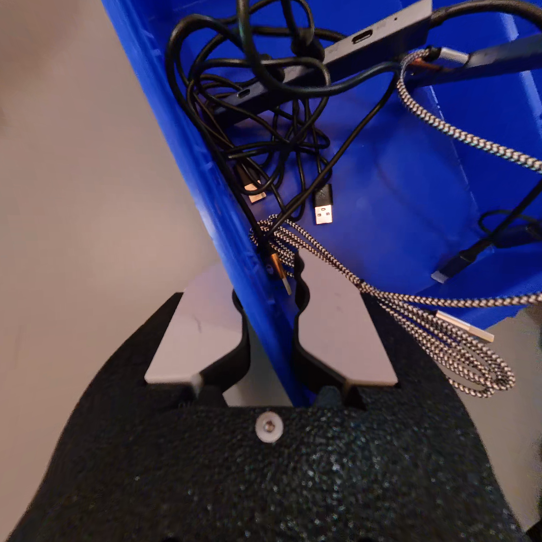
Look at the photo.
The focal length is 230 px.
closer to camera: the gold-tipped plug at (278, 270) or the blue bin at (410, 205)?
the gold-tipped plug

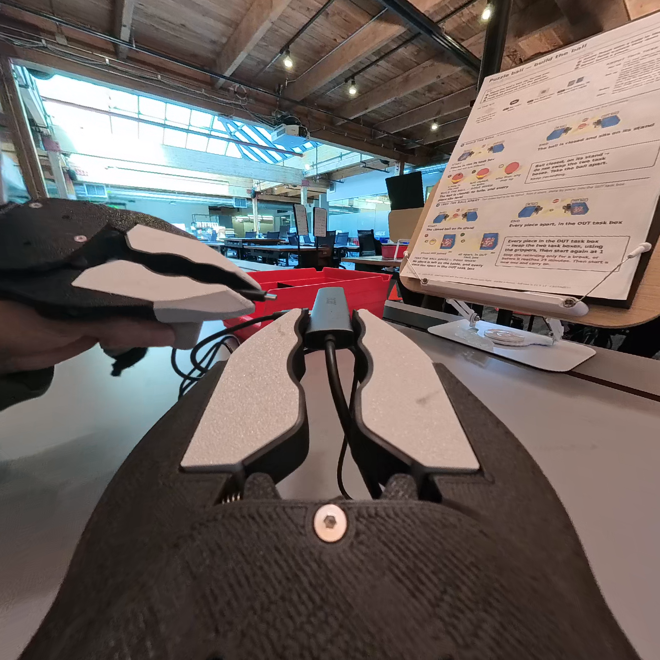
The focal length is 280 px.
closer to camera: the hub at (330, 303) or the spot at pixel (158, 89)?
the hub at (330, 303)

